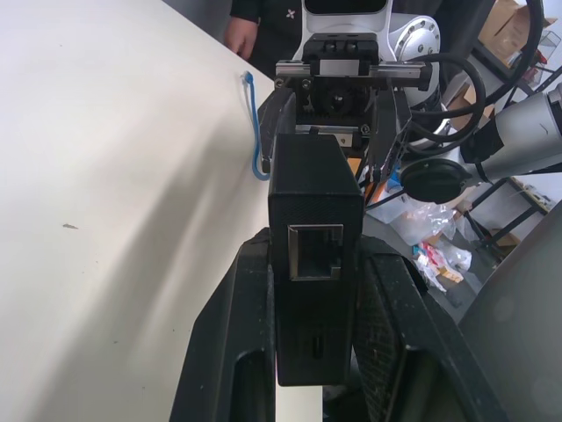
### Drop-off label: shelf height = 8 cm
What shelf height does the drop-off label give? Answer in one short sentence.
The label gives a shelf height of 8 cm.

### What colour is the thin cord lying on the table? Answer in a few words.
Blue

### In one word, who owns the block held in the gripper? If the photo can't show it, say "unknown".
Unknown

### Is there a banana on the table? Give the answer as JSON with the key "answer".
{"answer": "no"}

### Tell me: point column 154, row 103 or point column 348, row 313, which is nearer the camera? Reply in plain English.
In this photo, of point column 154, row 103 and point column 348, row 313, the one closer to the camera is point column 348, row 313.

